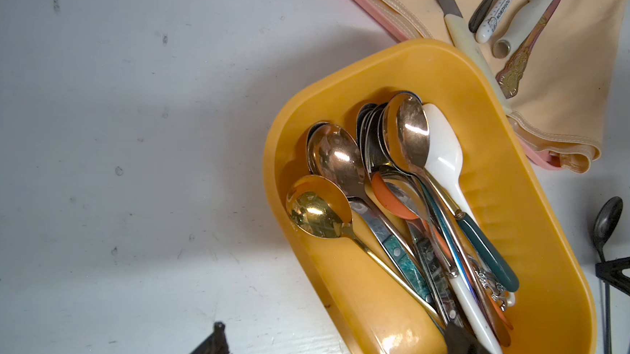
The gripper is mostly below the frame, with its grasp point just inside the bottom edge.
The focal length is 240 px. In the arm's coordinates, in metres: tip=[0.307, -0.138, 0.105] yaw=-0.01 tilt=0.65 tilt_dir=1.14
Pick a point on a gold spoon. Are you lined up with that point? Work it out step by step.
Gold spoon: at (318, 208)
Spot straight below the gripper: (299, 287)
Error right in the picture ≈ 0.006 m
Error up in the picture ≈ 0.054 m
Picture right, in the arm's axes = (cos(yaw), sin(yaw)) = (cos(-0.01), sin(-0.01)) = (1.000, -0.010)
Picture up, in the arm's axes = (-sin(yaw), cos(yaw)) = (0.010, 1.000)
Move = error right × picture right + error up × picture up = 0.006 × (1.000, -0.010) + 0.054 × (0.010, 1.000) = (0.007, 0.054) m
Goal = tip + move = (0.307, -0.138) + (0.007, 0.054) = (0.314, -0.084) m
Length of the move = √(0.007² + 0.054²) = 0.054 m
Lined up (within 0.02 m)? 0.054 ≥ 0.02, so no
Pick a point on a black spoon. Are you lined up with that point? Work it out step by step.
Black spoon: at (609, 213)
Spot straight below the gripper: (299, 287)
Error right in the picture ≈ 0.351 m
Error up in the picture ≈ 0.058 m
Picture right, in the arm's axes = (cos(yaw), sin(yaw)) = (cos(-0.01), sin(-0.01)) = (1.000, -0.010)
Picture up, in the arm's axes = (-sin(yaw), cos(yaw)) = (0.010, 1.000)
Move = error right × picture right + error up × picture up = 0.351 × (1.000, -0.010) + 0.058 × (0.010, 1.000) = (0.352, 0.054) m
Goal = tip + move = (0.307, -0.138) + (0.352, 0.054) = (0.659, -0.084) m
Length of the move = √(0.352² + 0.054²) = 0.356 m
Lined up (within 0.02 m)? 0.356 ≥ 0.02, so no
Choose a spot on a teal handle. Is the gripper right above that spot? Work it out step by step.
Teal handle: at (491, 257)
Spot straight below the gripper: (299, 287)
Error right in the picture ≈ 0.157 m
Error up in the picture ≈ 0.020 m
Picture right, in the arm's axes = (cos(yaw), sin(yaw)) = (cos(-0.01), sin(-0.01)) = (1.000, -0.010)
Picture up, in the arm's axes = (-sin(yaw), cos(yaw)) = (0.010, 1.000)
Move = error right × picture right + error up × picture up = 0.157 × (1.000, -0.010) + 0.020 × (0.010, 1.000) = (0.157, 0.018) m
Goal = tip + move = (0.307, -0.138) + (0.157, 0.018) = (0.464, -0.120) m
Length of the move = √(0.157² + 0.018²) = 0.158 m
Lined up (within 0.02 m)? 0.158 ≥ 0.02, so no
